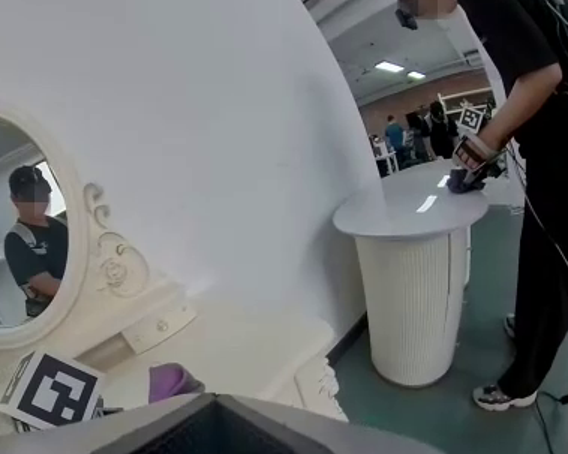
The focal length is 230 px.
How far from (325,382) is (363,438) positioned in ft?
1.24

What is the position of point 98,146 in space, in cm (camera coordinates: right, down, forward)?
(-47.8, -25.5, 49.1)

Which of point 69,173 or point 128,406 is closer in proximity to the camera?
point 128,406

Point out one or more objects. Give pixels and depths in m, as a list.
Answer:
- cloth (173,381): 0.209 m

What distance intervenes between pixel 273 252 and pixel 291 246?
3.99 inches

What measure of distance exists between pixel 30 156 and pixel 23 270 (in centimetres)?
30.6

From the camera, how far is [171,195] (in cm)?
63.0

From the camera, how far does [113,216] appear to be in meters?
0.51

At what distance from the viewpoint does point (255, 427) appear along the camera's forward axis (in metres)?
0.06

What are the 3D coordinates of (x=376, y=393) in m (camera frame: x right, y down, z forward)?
(0.489, 0.736, 0.904)

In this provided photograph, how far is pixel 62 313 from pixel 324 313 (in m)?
1.09

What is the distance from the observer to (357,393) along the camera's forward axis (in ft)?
3.04

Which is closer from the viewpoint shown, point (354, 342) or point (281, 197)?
point (281, 197)

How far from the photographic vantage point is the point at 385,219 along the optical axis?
0.80 m

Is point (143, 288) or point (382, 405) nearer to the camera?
point (143, 288)

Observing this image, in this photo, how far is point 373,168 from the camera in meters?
1.54

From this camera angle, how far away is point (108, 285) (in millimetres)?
443

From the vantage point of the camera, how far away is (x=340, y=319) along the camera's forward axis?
121.6cm
